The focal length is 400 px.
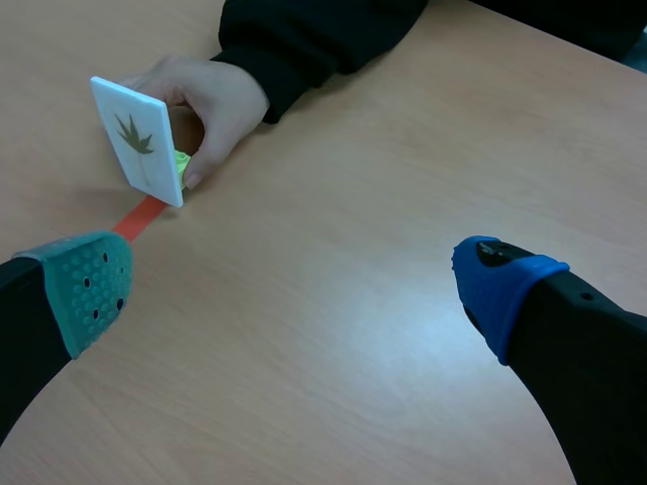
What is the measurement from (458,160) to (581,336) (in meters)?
0.352

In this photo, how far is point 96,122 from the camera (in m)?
0.373

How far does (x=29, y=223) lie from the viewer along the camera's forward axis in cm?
31.6

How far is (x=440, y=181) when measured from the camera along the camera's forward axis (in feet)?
1.256

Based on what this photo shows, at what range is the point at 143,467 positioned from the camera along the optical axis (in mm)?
244

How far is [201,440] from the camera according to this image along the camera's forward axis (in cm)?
25.5

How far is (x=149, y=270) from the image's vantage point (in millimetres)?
307

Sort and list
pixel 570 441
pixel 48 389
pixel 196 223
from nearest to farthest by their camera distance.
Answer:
pixel 570 441 < pixel 48 389 < pixel 196 223

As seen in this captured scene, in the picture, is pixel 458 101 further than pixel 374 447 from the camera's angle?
Yes

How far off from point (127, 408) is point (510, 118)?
1.485 feet

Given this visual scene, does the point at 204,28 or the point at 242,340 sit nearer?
the point at 242,340

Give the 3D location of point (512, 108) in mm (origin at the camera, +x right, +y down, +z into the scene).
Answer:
(207, -150, 446)

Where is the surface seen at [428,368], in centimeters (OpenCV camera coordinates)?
(7.3, 9.5, 29.4)

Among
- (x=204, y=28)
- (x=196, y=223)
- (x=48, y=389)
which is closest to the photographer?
(x=48, y=389)

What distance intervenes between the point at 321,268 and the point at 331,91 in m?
0.211

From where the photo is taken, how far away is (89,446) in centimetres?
24.7

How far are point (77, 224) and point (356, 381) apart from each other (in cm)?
25.5

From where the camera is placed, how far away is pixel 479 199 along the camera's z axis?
0.378 meters

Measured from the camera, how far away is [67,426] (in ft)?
0.822

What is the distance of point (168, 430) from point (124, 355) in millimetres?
62

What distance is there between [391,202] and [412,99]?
145 mm

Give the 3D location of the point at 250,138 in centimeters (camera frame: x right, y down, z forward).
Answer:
(-7.7, -9.8, 38.3)
